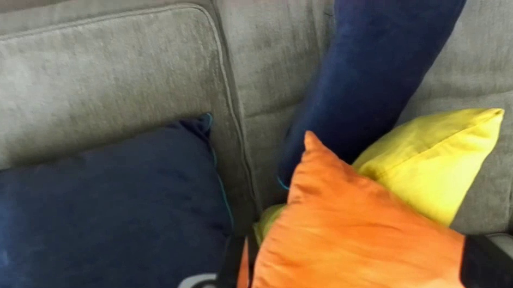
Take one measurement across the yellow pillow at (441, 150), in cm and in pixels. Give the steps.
True size ≈ 13.6 cm
Endpoints: (398, 126), (478, 171)
Apparent size = √((478 − 398)² + (171 − 126)²) = 92 px
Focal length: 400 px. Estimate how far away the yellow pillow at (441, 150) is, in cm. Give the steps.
Depth = focal length × true size ÷ apparent size = 400 × 13.6 ÷ 92 = 59.1 cm
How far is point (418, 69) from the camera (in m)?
0.612
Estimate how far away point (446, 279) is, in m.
0.540
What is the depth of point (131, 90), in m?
0.696
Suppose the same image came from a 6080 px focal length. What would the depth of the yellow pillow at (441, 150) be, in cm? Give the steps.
Depth = focal length × true size ÷ apparent size = 6080 × 13.6 ÷ 92 = 898.8 cm
